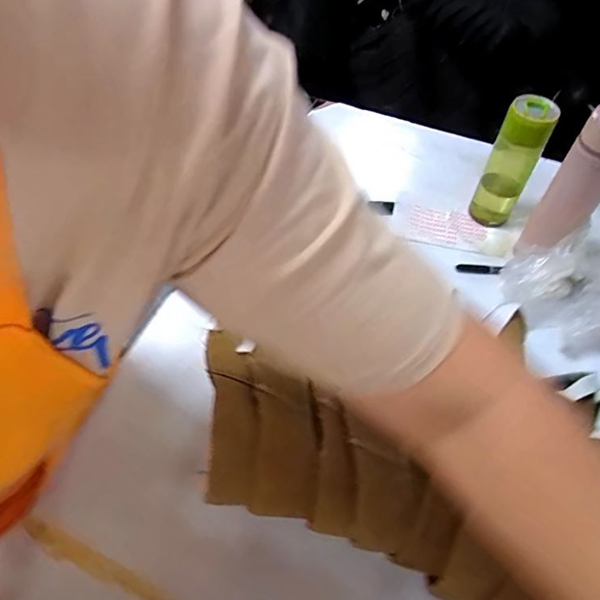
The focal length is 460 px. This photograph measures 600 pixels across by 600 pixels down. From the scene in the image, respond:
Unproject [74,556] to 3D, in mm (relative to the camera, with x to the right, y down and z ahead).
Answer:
(-218, 248, 453)

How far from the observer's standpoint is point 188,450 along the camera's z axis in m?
0.527

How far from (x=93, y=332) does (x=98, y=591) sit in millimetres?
403

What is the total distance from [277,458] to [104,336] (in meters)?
0.225

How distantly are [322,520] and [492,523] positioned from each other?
19.4 centimetres

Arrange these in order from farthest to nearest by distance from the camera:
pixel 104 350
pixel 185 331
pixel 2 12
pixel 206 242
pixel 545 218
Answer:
pixel 545 218 > pixel 185 331 > pixel 104 350 > pixel 206 242 > pixel 2 12

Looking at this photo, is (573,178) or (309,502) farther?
(573,178)

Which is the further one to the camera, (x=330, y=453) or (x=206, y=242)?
(x=330, y=453)

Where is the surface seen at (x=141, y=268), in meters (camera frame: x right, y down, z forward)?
(-0.058, -0.012, 0.172)

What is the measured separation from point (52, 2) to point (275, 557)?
0.474 metres

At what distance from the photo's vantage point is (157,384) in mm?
571

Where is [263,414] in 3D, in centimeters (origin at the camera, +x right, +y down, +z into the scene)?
(-3.1, 9.6, 38.9)

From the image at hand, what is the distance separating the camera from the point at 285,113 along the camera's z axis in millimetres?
159

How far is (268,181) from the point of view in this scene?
6.41 inches

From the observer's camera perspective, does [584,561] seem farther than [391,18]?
No

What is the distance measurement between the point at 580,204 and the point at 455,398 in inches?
21.60

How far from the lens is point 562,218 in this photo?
69.9 centimetres

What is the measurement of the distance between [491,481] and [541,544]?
0.036 metres

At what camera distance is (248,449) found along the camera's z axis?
386 mm

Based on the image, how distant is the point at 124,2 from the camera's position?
0.127 m

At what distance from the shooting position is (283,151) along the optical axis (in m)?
0.162

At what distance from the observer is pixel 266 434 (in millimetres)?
384

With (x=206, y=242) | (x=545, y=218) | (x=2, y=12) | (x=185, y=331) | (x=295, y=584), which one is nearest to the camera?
(x=2, y=12)
